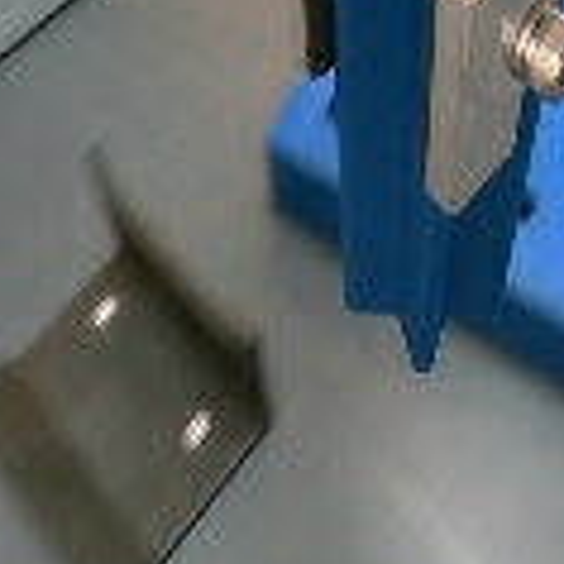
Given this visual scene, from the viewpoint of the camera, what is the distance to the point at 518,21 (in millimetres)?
105

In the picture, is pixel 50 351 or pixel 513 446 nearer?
pixel 513 446

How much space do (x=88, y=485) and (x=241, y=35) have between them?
24.5 cm

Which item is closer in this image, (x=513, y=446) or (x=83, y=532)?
(x=83, y=532)

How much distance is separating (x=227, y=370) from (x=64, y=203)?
141 mm

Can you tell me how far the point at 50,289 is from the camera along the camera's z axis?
0.437 meters

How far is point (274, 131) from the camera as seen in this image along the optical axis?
40.6 cm

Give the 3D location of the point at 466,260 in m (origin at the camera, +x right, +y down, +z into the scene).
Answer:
(0.045, -0.004, 0.178)

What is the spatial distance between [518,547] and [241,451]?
0.466 feet

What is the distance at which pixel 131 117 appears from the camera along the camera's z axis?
48.3cm

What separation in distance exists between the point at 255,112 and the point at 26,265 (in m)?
0.152

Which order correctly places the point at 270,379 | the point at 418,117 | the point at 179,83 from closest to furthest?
the point at 418,117
the point at 270,379
the point at 179,83

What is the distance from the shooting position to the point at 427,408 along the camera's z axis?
391mm

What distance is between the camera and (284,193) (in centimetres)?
43.0

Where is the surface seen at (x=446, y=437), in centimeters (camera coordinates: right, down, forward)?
(8.6, 6.1, 38.4)

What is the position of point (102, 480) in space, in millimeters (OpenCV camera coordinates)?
(-87, 73, 383)

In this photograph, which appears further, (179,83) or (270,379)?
(179,83)

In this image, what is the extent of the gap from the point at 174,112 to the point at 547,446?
273 millimetres

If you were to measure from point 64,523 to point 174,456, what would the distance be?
0.058 metres

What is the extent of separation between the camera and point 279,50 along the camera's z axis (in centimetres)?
49.6

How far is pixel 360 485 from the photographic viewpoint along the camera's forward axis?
14.90 inches

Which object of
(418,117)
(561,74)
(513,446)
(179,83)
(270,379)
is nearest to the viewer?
(561,74)

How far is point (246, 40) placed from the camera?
1.648ft
